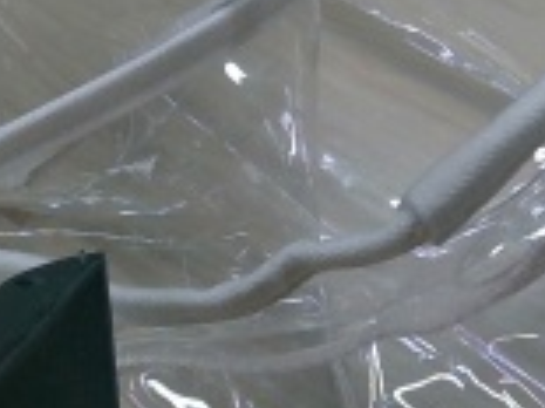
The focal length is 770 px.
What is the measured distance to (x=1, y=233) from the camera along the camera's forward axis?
0.328 meters

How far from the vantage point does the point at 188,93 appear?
13.72 inches

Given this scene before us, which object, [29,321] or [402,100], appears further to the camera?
[402,100]

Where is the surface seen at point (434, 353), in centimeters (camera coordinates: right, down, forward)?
(5.7, 5.3, 26.2)

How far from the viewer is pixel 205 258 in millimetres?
303

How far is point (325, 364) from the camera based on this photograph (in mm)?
269

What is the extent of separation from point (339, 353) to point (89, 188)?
13.2cm

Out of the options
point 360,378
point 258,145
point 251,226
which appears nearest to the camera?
point 360,378

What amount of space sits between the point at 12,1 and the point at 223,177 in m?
0.164

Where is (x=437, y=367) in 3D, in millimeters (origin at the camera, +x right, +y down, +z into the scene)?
(58, 57, 260)

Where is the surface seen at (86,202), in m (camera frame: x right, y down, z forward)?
(-0.076, 0.000, 0.328)

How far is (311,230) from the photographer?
29.7cm

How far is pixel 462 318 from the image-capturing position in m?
0.267

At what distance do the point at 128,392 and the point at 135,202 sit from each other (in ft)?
0.269

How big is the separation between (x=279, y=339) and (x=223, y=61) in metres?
0.139

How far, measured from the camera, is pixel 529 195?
28.6cm

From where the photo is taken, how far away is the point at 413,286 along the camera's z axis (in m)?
0.277

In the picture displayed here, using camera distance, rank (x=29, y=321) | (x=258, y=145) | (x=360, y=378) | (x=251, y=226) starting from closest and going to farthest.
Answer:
(x=29, y=321), (x=360, y=378), (x=251, y=226), (x=258, y=145)

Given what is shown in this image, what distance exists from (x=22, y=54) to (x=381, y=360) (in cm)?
23.2

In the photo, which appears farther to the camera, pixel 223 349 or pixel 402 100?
pixel 402 100

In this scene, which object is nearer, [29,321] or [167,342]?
[29,321]

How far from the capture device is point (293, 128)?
0.327m

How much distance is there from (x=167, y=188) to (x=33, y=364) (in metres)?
0.250
